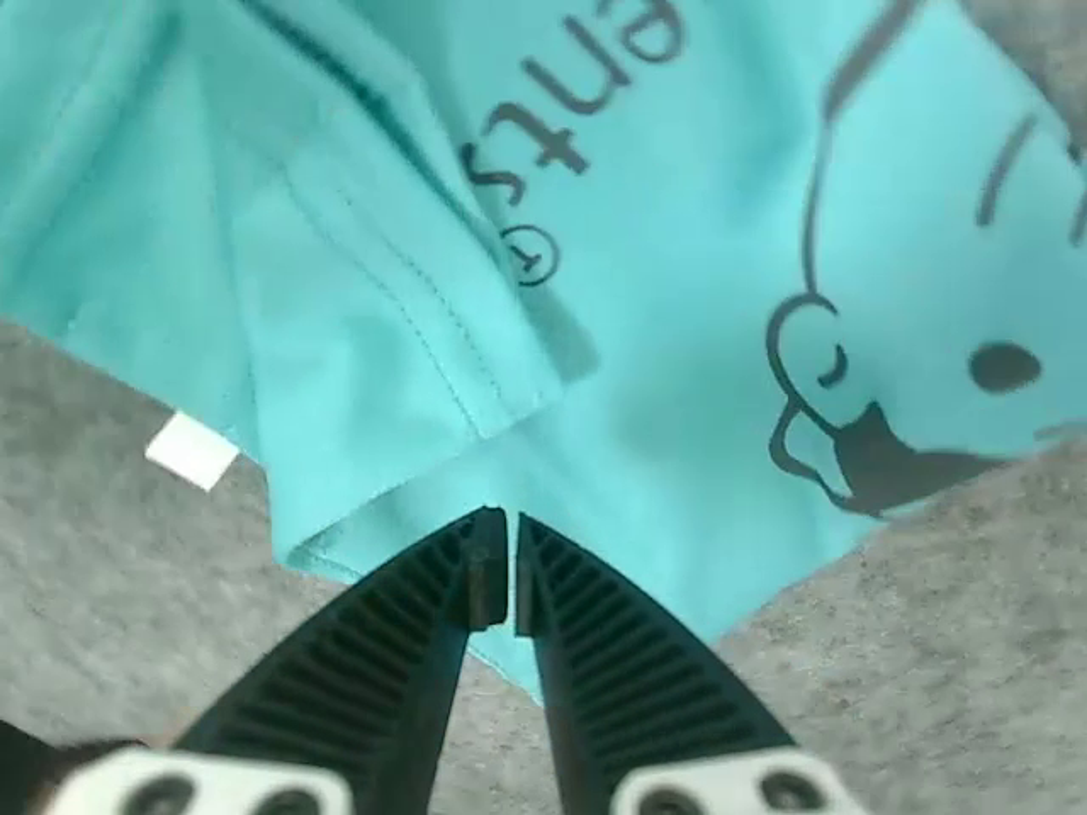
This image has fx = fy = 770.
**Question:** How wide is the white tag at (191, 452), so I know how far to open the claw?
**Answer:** roughly 1.8cm

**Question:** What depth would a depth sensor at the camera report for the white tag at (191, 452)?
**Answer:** Approximately 19.0cm.

